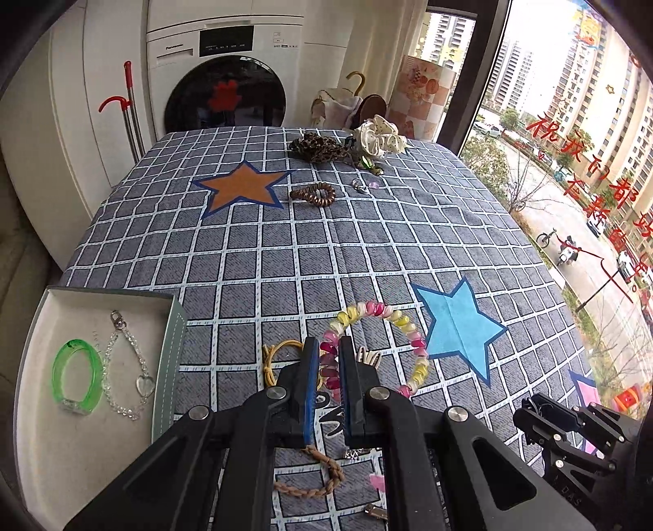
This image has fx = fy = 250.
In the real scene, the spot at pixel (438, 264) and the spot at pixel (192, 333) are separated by eleven inches, point to point.
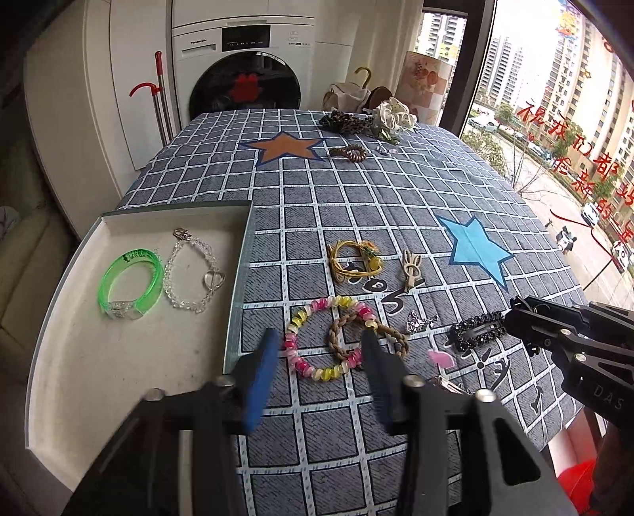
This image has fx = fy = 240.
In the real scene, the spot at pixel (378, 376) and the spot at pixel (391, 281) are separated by six inches, point to point.
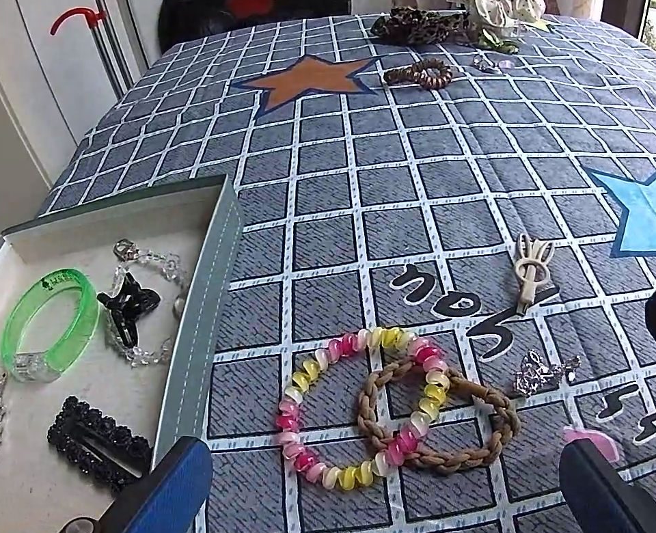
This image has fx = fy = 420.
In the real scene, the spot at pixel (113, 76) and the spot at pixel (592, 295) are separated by thirty-seven inches, point to point.
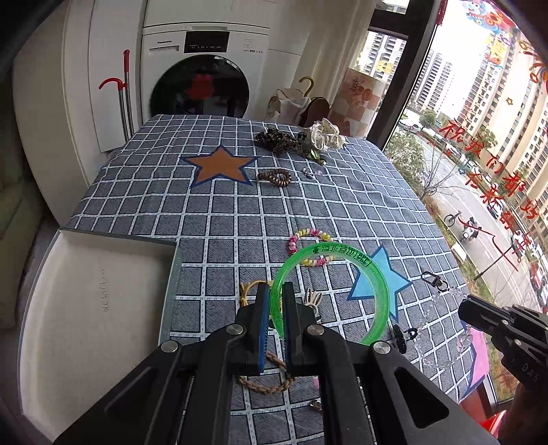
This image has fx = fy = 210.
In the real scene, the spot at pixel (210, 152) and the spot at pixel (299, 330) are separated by sixteen inches, point to point.
